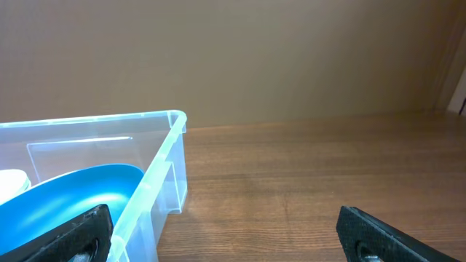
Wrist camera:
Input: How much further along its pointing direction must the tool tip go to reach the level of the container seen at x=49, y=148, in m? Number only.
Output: 0.281
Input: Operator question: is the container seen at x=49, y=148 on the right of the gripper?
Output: no
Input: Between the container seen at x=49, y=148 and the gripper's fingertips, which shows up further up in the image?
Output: the container seen at x=49, y=148
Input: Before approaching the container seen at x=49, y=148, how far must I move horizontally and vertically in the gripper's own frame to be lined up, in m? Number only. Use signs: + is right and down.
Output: [-0.316, 0.125]
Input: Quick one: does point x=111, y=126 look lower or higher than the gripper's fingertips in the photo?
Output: higher
